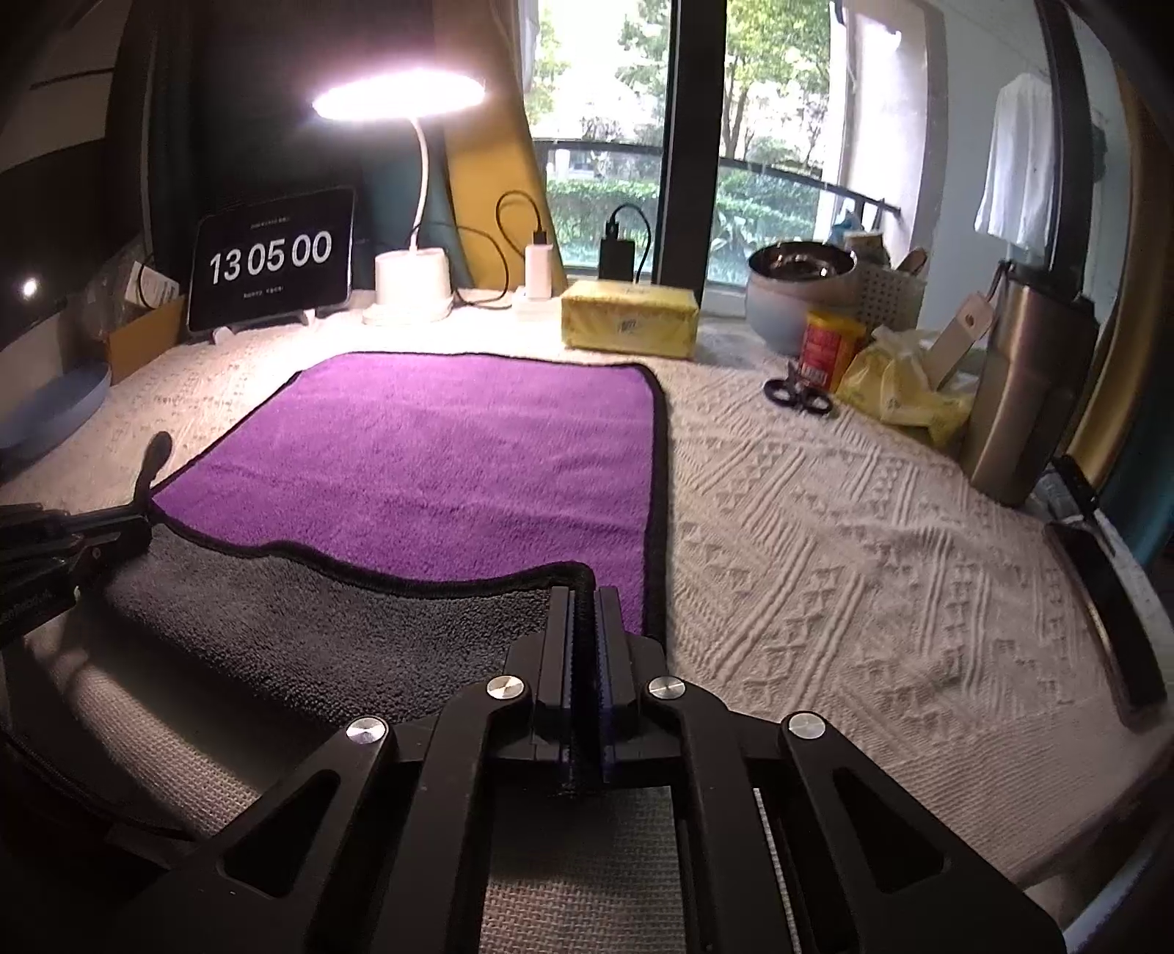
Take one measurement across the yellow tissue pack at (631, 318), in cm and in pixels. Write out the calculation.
True span ≈ 12.0 cm
Opposite edges: (561, 311), (697, 325)
Span in the image = √((697 - 561)² + (325 - 311)²) = 137 px
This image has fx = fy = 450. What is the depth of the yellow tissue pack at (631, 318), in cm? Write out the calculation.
Depth = focal length · true span / span in the image = 450 · 12.0 / 137 = 39.4 cm
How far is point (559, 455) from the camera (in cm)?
24.6
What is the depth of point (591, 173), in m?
1.708
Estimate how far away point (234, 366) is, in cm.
35.8
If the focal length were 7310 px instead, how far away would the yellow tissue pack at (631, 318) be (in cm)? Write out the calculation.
Depth = focal length · true span / span in the image = 7310 · 12.0 / 137 = 640.3 cm
